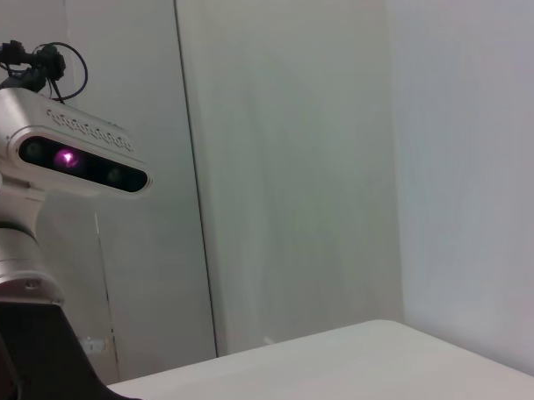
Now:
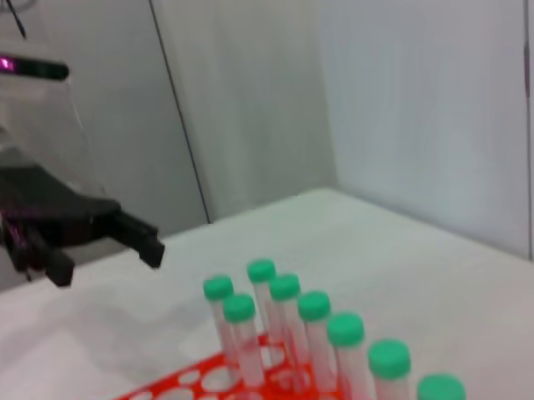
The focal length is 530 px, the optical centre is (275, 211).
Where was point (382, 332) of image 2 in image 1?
out of view
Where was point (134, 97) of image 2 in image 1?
[158, 210]
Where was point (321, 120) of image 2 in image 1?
[372, 247]
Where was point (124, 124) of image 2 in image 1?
[143, 236]
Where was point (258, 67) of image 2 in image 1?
[301, 185]
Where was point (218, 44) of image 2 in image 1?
[257, 161]
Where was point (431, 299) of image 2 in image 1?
out of view
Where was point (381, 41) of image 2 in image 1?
[492, 151]
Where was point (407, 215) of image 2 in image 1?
[517, 374]
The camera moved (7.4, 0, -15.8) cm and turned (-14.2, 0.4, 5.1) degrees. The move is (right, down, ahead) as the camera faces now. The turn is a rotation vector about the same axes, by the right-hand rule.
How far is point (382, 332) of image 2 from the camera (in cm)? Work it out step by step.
Same point in image 1: out of view, so can't triangulate
Estimated depth ≈ 48.5 cm
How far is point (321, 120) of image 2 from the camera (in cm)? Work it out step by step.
Same point in image 1: (372, 247)
Lens distortion: small
Corrected for the turn = (372, 247) rotated by (14.2, -0.4, -5.1) degrees = (367, 106)
Disparity in x = 367 - 321 = 46 px
Pixels from centre = 367 - 275 = 92 px
Depth = (focal length × move right - pixels from centre × move ahead) / disparity = (530 × 7.4 - 92 × (-15.8)) / 46 = (3922 - (-1453.6)) / 46 = 5375.6 / 46 = 116.9 cm
